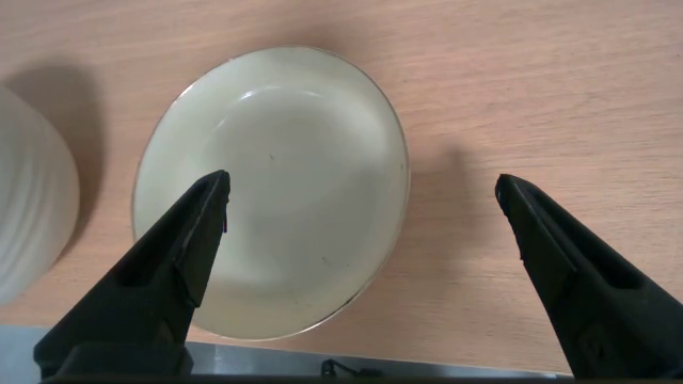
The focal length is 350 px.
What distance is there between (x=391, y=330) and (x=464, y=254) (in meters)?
0.053

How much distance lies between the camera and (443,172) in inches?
7.52

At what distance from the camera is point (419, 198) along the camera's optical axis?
190mm

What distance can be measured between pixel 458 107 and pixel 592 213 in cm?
8.7

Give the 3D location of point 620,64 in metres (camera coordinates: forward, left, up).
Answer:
(0.186, -0.151, 0.069)

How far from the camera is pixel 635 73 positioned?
18.3 centimetres

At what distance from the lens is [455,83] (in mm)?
201

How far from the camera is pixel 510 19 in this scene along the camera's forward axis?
199mm

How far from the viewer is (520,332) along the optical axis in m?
0.158

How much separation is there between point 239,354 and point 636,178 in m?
0.225

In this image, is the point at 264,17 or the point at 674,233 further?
the point at 264,17

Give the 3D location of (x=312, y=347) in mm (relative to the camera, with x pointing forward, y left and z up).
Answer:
(179, 15, -81)

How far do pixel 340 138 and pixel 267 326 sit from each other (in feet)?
0.349

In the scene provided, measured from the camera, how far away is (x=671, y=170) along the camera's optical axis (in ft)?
0.537

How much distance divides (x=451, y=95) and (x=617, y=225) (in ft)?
0.344

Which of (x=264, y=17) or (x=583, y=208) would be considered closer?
(x=583, y=208)

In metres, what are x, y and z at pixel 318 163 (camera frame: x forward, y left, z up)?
(0.198, 0.013, 0.016)

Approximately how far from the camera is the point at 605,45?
190mm

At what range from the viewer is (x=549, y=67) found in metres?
0.194

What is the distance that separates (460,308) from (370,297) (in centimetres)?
4.4
